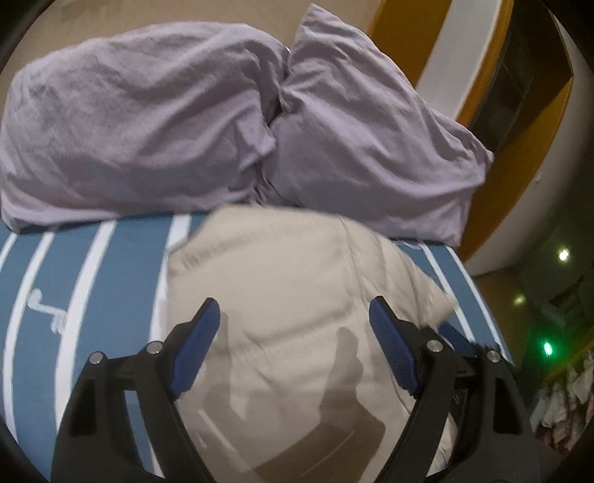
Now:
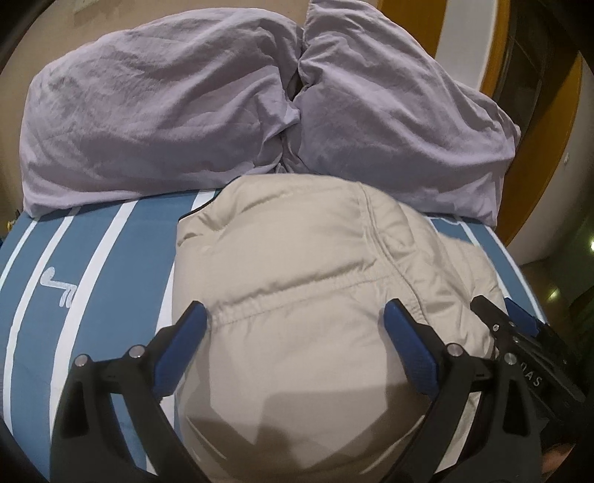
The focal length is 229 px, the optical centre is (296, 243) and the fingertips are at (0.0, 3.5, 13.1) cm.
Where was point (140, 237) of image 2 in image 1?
[123, 262]
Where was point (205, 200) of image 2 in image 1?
[186, 227]
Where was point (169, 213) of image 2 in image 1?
[150, 237]
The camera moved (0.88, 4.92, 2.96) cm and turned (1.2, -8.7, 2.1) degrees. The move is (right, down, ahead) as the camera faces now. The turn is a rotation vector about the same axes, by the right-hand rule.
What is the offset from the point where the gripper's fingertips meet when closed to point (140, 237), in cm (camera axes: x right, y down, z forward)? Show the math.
In image 1: (123, 262)
Lens distortion: too large to triangulate
Depth ≈ 25.6 cm
Right of the camera ≈ -21.0 cm
Down from the camera ≈ -0.9 cm
From the fingertips = (right, down, depth) − fingertips = (-21.0, -0.9, 25.6) − (0.0, 3.5, 13.1) = (-21.0, -4.4, 12.5) cm
If I closed now, would that point be between the fingertips? no
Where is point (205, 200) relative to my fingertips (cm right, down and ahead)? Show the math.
In image 1: (186, 227)
Lens distortion: small
Corrected for the turn = (186, 227) rotated by (-1.2, 8.7, -2.1) degrees = (226, 236)
Parallax in y = 236 − 200 = 36 px
Pixels from centre = 236 − 243 = -7 px
Depth = (focal length × move down − pixels from centre × move ahead) ÷ parallax = (229 × 4.92 − (-7) × 2.96) ÷ 36 = (1126.68 − (-20.72)) ÷ 36 = 1147.4 ÷ 36 = 31.9 cm
Right of the camera ≈ -13.5 cm
Down from the camera ≈ -6.4 cm
From the fingertips = (right, down, depth) − fingertips = (-13.5, -6.4, 31.9) − (0.0, 3.5, 13.1) = (-13.5, -9.9, 18.8) cm
If I closed now, would that point be between the fingertips? no
